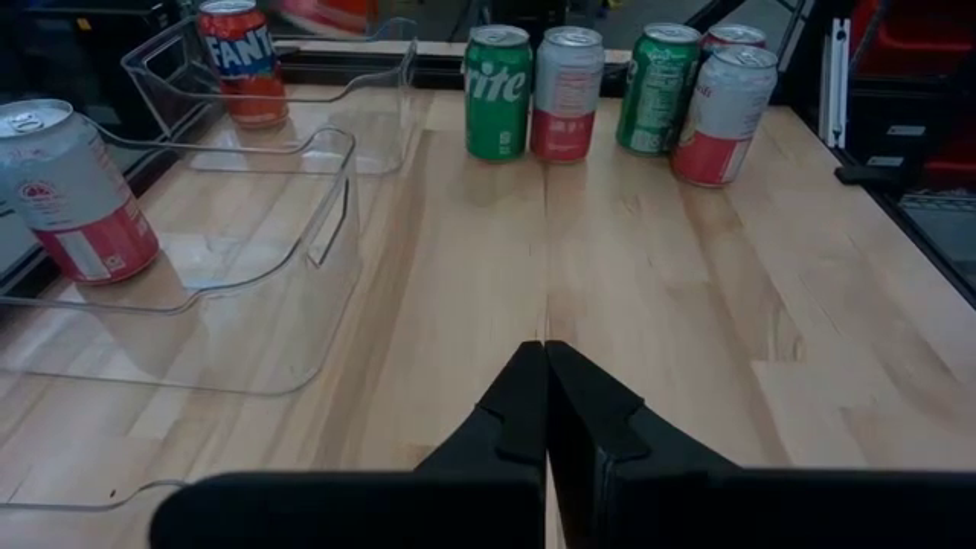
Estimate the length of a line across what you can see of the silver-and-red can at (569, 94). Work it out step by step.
Real size ≈ 6.1 cm
Edge pixels: (535, 91), (598, 97)
Size in pixels = √((598 − 535)² + (97 − 91)²) = 63 px
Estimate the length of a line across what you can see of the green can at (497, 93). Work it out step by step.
Real size ≈ 6.3 cm
Edge pixels: (465, 93), (529, 93)
Size in pixels = 529 − 465 = 64 px
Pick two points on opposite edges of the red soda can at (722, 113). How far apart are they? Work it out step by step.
Real size ≈ 6.4 cm
Edge pixels: (692, 102), (757, 127)
Size in pixels = √((757 − 692)² + (127 − 102)²) = 70 px
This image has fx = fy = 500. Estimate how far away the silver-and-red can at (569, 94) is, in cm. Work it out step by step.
Distance from the camera = focal length × real size ÷ size in pixels = 500 × 6.1 ÷ 63 = 48.4 cm
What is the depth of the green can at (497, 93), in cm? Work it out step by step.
Distance from the camera = focal length × real size ÷ size in pixels = 500 × 6.3 ÷ 64 = 49.2 cm
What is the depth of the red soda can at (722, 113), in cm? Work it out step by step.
Distance from the camera = focal length × real size ÷ size in pixels = 500 × 6.4 ÷ 70 = 45.7 cm
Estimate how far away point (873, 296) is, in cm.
39.5
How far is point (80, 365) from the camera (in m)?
0.33
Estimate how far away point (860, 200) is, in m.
0.50
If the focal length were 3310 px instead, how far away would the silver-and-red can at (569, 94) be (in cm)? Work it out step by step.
Distance from the camera = focal length × real size ÷ size in pixels = 3310 × 6.1 ÷ 63 = 320.5 cm
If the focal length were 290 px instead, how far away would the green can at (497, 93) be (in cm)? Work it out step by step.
Distance from the camera = focal length × real size ÷ size in pixels = 290 × 6.3 ÷ 64 = 28.5 cm
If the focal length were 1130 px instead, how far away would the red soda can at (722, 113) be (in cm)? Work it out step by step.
Distance from the camera = focal length × real size ÷ size in pixels = 1130 × 6.4 ÷ 70 = 103.3 cm
